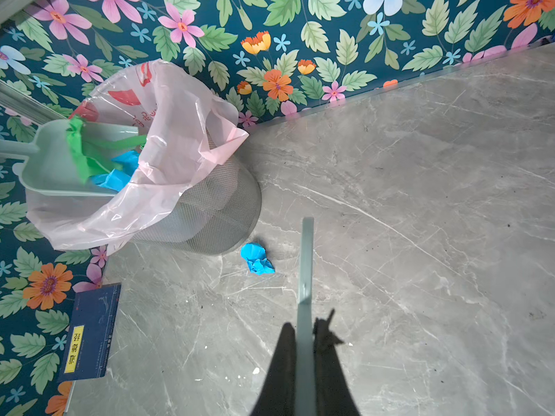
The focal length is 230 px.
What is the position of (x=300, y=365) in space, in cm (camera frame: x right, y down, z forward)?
(0.8, 4.6, 7.4)

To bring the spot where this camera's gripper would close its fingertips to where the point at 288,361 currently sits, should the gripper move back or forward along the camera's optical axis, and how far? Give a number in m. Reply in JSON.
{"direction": "back", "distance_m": 0.024}

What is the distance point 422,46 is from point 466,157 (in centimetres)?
23.6

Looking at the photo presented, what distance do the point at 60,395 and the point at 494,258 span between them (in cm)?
99.1

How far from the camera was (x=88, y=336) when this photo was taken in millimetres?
618

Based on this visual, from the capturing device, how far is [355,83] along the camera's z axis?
52.5 cm

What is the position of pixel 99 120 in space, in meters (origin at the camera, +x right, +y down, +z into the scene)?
(-0.310, -0.146, 0.437)

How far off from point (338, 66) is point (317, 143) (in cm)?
16.2

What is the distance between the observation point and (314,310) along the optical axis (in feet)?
1.369

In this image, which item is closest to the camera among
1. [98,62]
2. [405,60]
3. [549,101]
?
[549,101]

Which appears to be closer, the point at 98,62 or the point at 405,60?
the point at 405,60

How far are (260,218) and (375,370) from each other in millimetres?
335

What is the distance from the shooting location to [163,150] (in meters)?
0.290

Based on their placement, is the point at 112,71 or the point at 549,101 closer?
the point at 549,101

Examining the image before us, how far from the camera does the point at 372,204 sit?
0.433 m

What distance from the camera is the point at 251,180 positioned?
53.4cm

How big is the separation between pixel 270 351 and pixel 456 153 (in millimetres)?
477

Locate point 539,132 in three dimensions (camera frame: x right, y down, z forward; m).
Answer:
(0.442, -0.120, 0.349)

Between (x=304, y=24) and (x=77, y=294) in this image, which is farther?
(x=77, y=294)

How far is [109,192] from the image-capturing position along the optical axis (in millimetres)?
358

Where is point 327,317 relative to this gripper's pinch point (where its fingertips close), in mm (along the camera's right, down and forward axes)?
(81, 129, 309)

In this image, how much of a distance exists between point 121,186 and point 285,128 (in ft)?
1.231

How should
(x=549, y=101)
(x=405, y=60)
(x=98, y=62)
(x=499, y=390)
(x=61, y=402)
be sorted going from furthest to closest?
(x=61, y=402) → (x=98, y=62) → (x=405, y=60) → (x=549, y=101) → (x=499, y=390)

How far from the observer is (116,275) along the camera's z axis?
668 millimetres

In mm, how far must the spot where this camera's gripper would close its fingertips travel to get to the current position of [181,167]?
273

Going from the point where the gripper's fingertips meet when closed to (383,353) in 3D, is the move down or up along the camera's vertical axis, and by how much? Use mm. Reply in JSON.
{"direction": "down", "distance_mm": 162}

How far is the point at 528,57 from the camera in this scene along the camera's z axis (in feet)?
1.291
